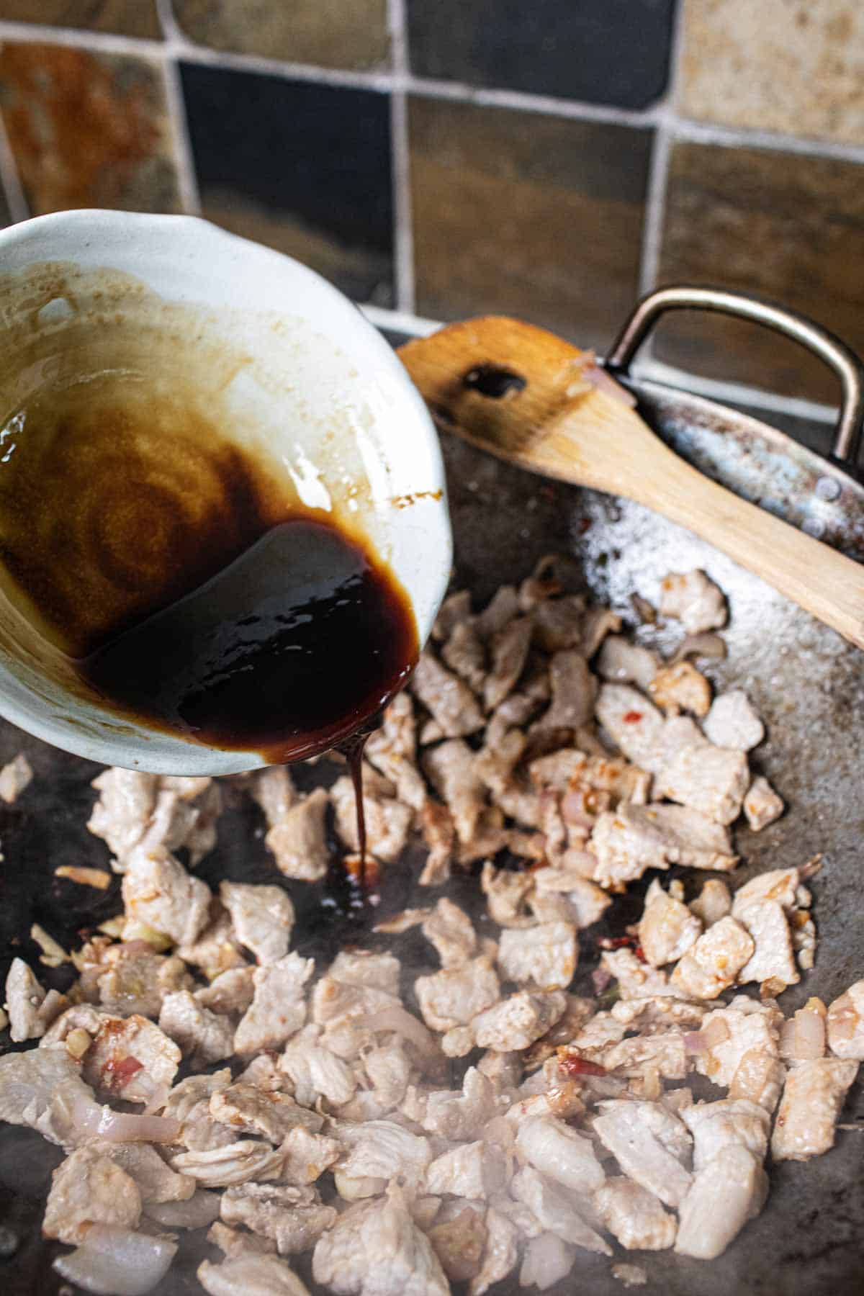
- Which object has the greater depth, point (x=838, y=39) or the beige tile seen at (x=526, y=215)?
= beige tile seen at (x=526, y=215)
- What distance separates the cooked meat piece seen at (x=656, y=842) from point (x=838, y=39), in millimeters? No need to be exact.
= 296
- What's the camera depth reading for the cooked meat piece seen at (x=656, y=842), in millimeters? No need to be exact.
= 542
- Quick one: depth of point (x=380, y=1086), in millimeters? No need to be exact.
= 504
